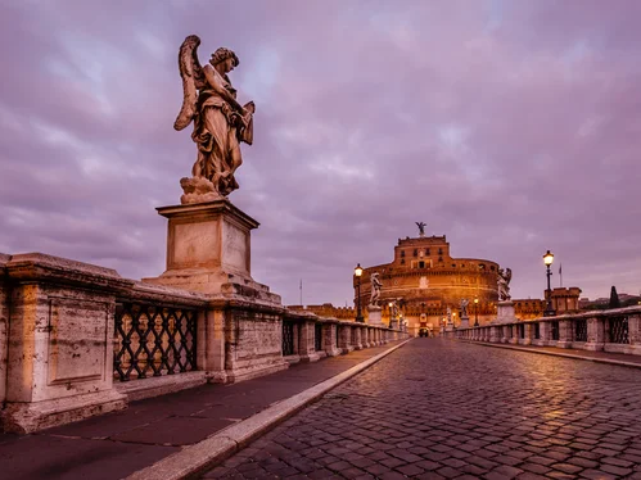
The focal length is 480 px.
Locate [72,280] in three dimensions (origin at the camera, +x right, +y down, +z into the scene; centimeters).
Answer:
(-202, 33, 385)

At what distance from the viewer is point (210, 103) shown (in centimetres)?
800

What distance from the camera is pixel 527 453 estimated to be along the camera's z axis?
130 inches

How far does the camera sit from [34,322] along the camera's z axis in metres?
3.57

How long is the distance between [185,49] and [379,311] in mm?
33410

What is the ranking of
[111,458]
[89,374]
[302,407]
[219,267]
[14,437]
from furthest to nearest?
1. [219,267]
2. [302,407]
3. [89,374]
4. [14,437]
5. [111,458]

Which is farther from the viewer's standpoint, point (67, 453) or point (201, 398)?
point (201, 398)

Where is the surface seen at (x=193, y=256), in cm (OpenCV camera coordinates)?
(-199, 25, 743)

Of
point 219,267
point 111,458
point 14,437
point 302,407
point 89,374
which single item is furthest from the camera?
point 219,267

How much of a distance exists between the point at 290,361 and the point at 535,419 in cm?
604

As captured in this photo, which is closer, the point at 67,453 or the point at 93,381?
the point at 67,453

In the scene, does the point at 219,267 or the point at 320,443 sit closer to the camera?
the point at 320,443

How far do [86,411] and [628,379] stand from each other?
25.7 ft

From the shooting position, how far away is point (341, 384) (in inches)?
282

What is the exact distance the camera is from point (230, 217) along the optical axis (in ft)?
25.1

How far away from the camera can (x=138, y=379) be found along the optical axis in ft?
17.2

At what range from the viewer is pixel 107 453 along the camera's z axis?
114 inches

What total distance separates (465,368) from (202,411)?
290 inches

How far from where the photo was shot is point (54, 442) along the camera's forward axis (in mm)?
3170

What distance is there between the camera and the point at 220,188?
7.91 m

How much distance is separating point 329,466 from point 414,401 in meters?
2.91

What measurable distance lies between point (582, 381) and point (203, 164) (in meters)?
6.99

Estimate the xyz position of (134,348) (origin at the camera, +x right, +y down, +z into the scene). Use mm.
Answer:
(-2625, 1528, 6677)
